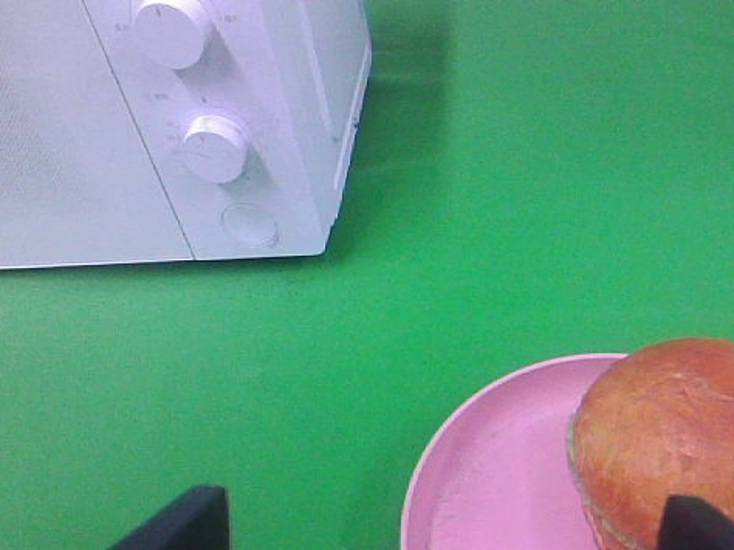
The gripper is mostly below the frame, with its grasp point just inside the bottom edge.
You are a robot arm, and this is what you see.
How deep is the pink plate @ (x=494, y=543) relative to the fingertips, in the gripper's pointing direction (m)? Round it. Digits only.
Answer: 0.21
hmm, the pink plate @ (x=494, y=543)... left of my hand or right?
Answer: right
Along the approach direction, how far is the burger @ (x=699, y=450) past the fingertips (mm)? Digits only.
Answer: 149
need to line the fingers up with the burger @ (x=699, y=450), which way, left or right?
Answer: right
